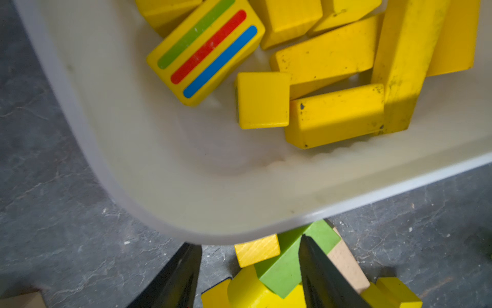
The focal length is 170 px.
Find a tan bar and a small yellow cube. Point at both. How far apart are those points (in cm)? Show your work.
Tan bar: at (346, 263), depth ≈ 14.8 cm
Small yellow cube: at (256, 253), depth ≈ 11.6 cm
Difference in the image plane ≈ 8.3 cm
Depth difference = 14.8 - 11.6 = 3.2 cm
Straight-line distance = √(difference in the image plane² + depth difference²) = √(8.3² + 3.2²) = 8.9 cm
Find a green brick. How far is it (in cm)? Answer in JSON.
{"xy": [287, 266], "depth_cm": 12.2}
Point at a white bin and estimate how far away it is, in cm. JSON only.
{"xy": [186, 203], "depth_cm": 7.8}
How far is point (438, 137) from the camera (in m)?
0.104
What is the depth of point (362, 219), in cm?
16.0
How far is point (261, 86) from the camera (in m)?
0.094
